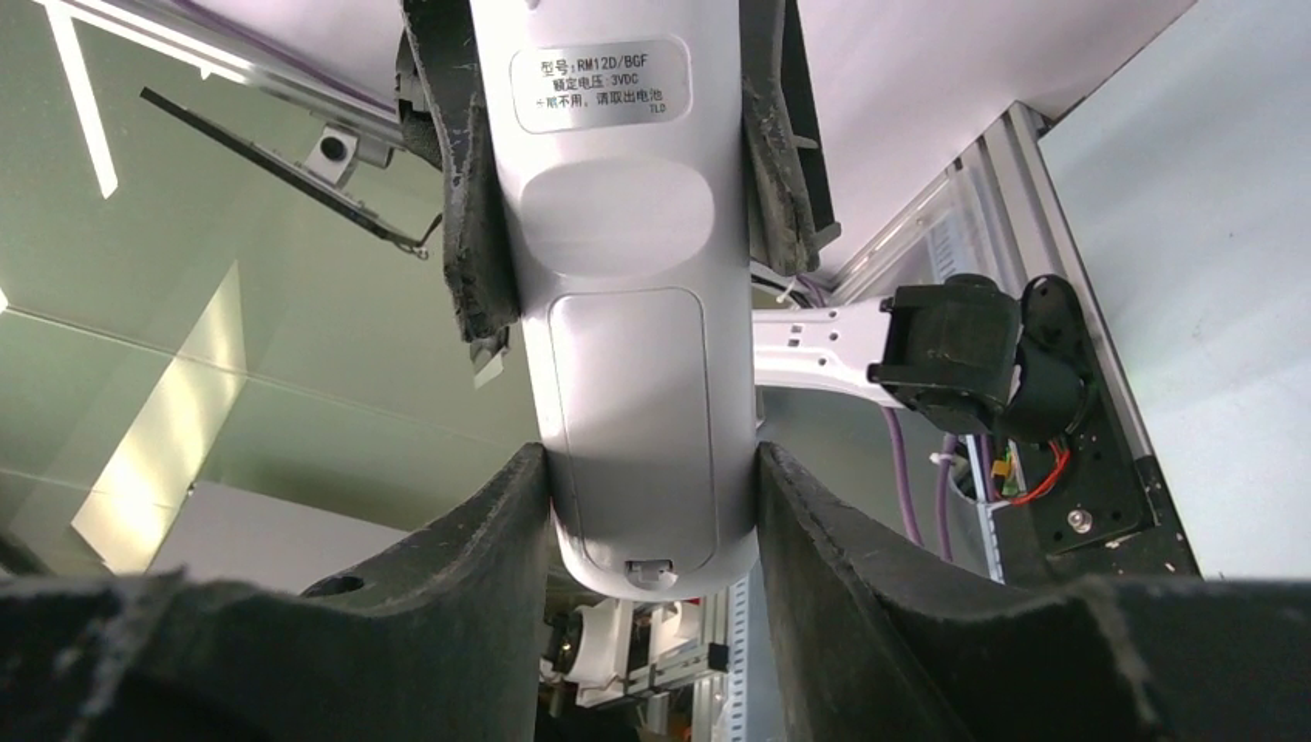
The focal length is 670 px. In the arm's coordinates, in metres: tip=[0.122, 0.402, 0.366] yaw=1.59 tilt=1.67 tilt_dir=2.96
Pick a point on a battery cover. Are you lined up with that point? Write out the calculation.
Battery cover: pixel (631, 419)
Spot straight below the gripper: right of the image
Error right in the image ~ 0.017 m (measured parallel to the ground, though from here the point appears left of the landing spot)
Error up in the image ~ -0.013 m
Image right, in the arm's axes = (cos(yaw), sin(yaw)) = (cos(1.59), sin(1.59)) = (-0.019, 1.000)
Image up, in the arm's axes = (-sin(yaw), cos(yaw)) = (-1.000, -0.019)
Move = error right * image right + error up * image up = 0.017 * (-0.019, 1.000) + (-0.013) * (-1.000, -0.019) = (0.013, 0.017) m
Target = tip + move = (0.122, 0.402) + (0.013, 0.017) = (0.135, 0.419) m
Length of the move = sqrt(0.013**2 + 0.017**2) = 0.021 m
Lined up (within 0.02 m)? 0.021 >= 0.02, so no
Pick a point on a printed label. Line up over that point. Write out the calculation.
Printed label: pixel (600, 85)
Spot straight below the gripper: right of the image
Error right in the image ~ 0.064 m (measured parallel to the ground, though from here the point appears left of the landing spot)
Error up in the image ~ 0.005 m
Image right, in the arm's axes = (cos(yaw), sin(yaw)) = (cos(1.59), sin(1.59)) = (-0.019, 1.000)
Image up, in the arm's axes = (-sin(yaw), cos(yaw)) = (-1.000, -0.019)
Move = error right * image right + error up * image up = 0.064 * (-0.019, 1.000) + 0.005 * (-1.000, -0.019) = (-0.006, 0.064) m
Target = tip + move = (0.122, 0.402) + (-0.006, 0.064) = (0.116, 0.466) m
Length of the move = sqrt((-0.006)**2 + 0.064**2) = 0.064 m
Lined up before the move (within 0.02 m)? 0.064 >= 0.02, so no
